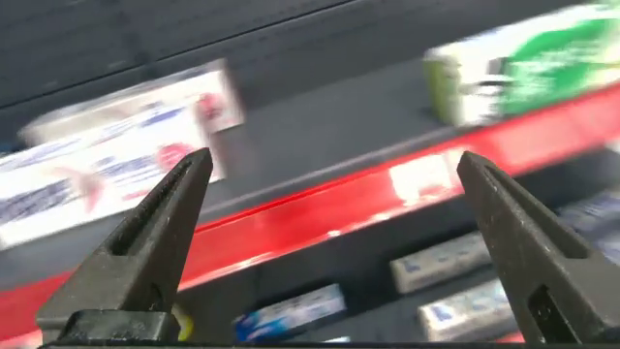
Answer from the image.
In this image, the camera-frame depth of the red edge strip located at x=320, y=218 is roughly 23.4cm.
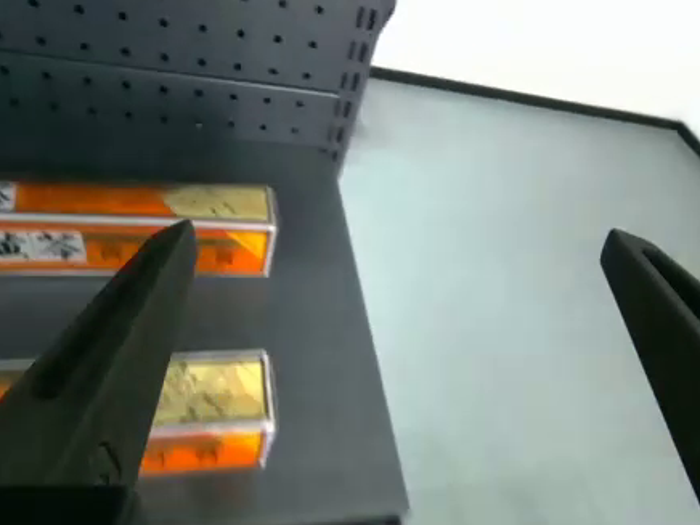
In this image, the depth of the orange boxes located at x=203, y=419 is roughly 22.5cm.
